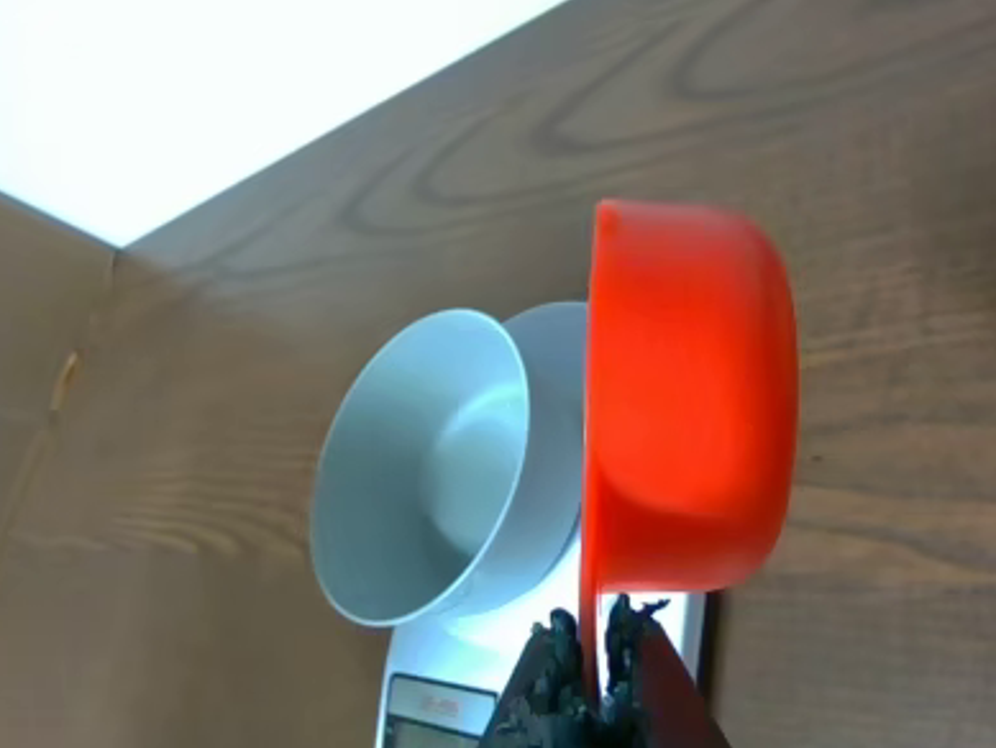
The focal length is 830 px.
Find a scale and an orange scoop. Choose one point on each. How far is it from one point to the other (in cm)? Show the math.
Scale: pixel (454, 657), depth ≈ 34.0 cm
Orange scoop: pixel (692, 331), depth ≈ 9.2 cm
Gap across the image ≈ 13.0 cm
Depth gap = 34.0 − 9.2 = 24.8 cm
Distance = √(gap across the image² + depth gap²) = √(13.0² + 24.8²) = 28.0 cm
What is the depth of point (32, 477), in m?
0.876
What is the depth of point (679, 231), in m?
0.100
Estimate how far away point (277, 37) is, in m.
0.589
